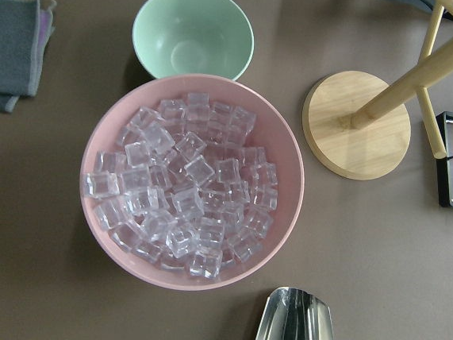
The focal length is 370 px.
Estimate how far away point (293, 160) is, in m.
0.376
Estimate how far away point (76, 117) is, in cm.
42.4
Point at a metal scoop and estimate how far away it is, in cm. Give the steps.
Pixel: (295, 315)
Edge pixels: (263, 313), (329, 313)
Size in pixels = 329 - 263 = 66 px
Physical size ≈ 7.6 cm
Distance from the camera = focal length * physical size / size in pixels = 370 * 7.6 / 66 = 42.6 cm
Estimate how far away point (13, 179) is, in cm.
39.1
